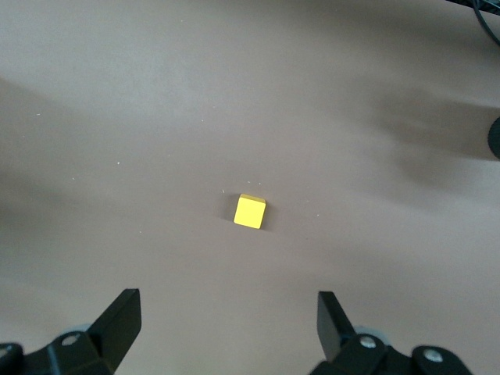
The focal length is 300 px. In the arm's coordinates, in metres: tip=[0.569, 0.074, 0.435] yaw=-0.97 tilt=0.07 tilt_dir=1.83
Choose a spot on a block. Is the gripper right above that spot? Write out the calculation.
Block: at (251, 212)
Going straight down, the gripper lands at: (258, 201)
Gap right in the image ≈ -0.013 m
Gap up in the image ≈ -0.019 m
Image right, in the arm's axes = (cos(yaw), sin(yaw)) = (cos(-0.97), sin(-0.97)) = (0.565, -0.825)
Image up, in the arm's axes = (-sin(yaw), cos(yaw)) = (0.825, 0.565)
Move = gap right * image right + gap up * image up = -0.013 * (0.565, -0.825) + (-0.019) * (0.825, 0.565) = (-0.023, 0.000) m
Target = tip + move = (0.569, 0.074) + (-0.023, 0.000) = (0.546, 0.074) m
Distance to move = sqrt((-0.023)^2 + 0.000^2) = 0.023 m
Lined up (within 0.02 m)? 0.023 >= 0.02, so no
